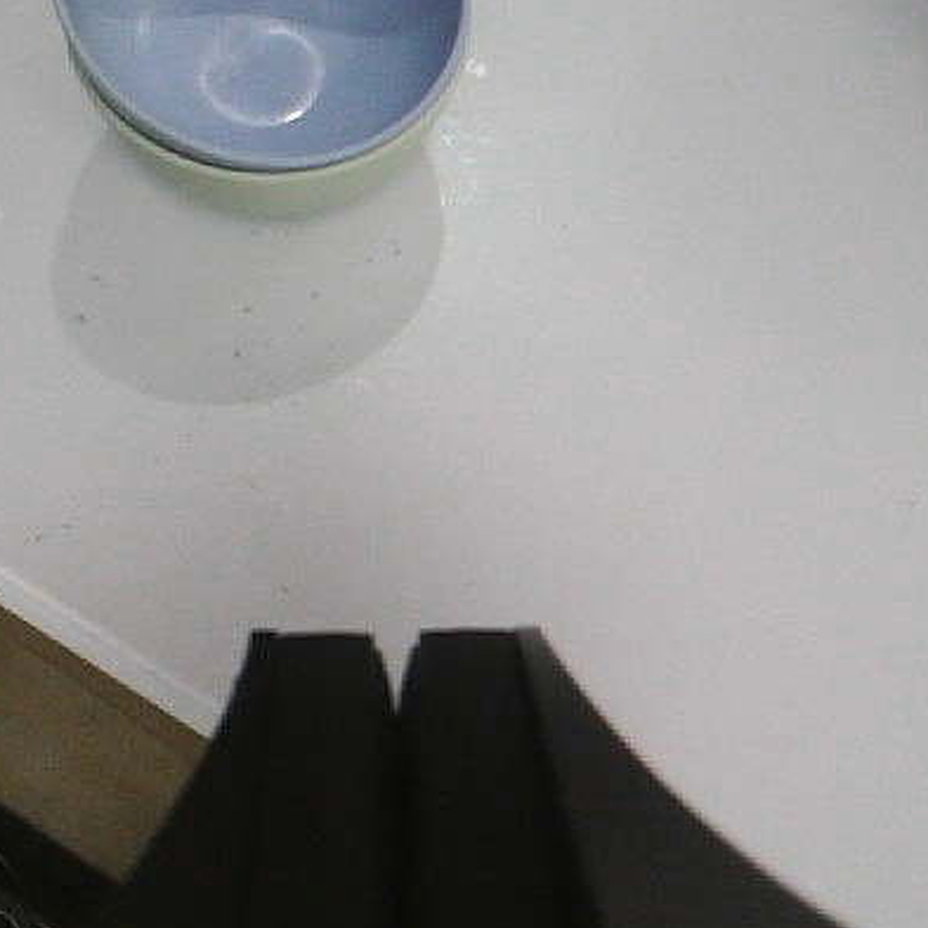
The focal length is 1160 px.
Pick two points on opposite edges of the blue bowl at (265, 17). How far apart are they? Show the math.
Real size ≈ 13.0 cm
Edges: (60, 18), (464, 18)
Apparent size = 464 − 60 = 404 px
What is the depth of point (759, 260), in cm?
42.7
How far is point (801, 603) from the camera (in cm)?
37.7
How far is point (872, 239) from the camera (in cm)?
43.3
